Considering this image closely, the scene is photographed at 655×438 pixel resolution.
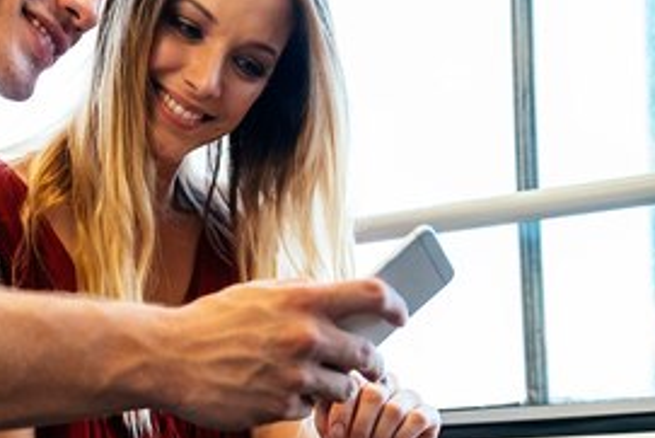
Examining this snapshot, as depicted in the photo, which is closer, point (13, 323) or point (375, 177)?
point (13, 323)

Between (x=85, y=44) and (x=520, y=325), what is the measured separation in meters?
0.51

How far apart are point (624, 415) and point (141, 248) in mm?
500

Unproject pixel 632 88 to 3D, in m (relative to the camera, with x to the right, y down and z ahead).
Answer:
(0.30, -0.13, 1.61)

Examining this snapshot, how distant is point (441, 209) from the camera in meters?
1.46

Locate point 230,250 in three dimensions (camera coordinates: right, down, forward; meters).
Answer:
(-0.09, 0.03, 1.40)

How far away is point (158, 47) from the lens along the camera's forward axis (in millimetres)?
1347

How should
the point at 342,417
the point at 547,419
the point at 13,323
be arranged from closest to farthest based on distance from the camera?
the point at 13,323 → the point at 342,417 → the point at 547,419

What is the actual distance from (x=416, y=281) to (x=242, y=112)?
0.42 meters

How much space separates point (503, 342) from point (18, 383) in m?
0.97

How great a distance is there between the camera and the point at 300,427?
1301 mm

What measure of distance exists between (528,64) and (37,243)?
0.61m

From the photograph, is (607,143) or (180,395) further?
(607,143)

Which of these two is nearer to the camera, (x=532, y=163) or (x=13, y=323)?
(x=13, y=323)

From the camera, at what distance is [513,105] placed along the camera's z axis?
5.35ft

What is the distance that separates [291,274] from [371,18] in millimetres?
462

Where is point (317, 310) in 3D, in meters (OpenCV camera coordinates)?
(0.00, 0.04, 0.75)

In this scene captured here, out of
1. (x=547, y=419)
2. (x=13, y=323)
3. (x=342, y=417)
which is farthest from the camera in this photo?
(x=547, y=419)

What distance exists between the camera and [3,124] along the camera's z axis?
2078 mm

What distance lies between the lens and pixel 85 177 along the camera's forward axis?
1276 mm

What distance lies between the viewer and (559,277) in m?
1.59

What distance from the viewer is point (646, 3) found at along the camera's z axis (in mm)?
1616

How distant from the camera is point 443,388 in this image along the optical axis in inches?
64.0
